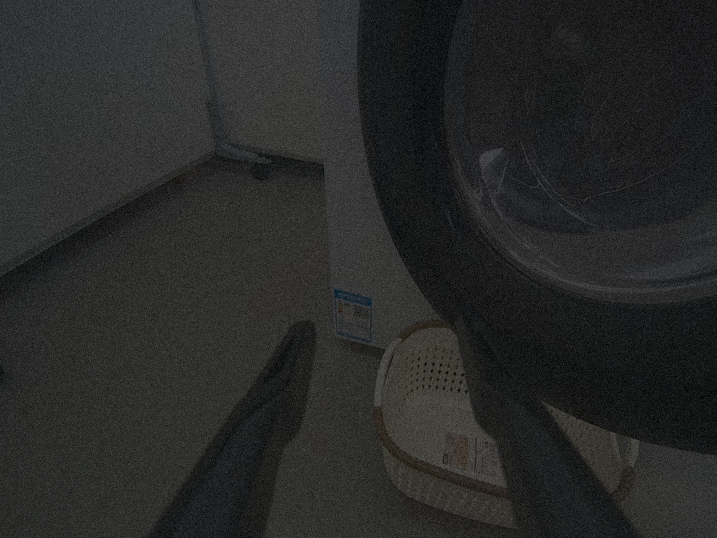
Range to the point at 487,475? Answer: Approx. 0.473 m
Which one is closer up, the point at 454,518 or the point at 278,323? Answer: The point at 454,518
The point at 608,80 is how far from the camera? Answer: Approx. 0.359 m
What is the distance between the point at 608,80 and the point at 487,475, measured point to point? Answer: Approx. 0.495 m
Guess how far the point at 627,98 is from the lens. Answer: Approx. 0.358 m
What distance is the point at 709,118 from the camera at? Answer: Approx. 0.331 m
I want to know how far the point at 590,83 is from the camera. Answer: Approx. 0.367 m
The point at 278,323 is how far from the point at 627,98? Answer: Approx. 0.565 m
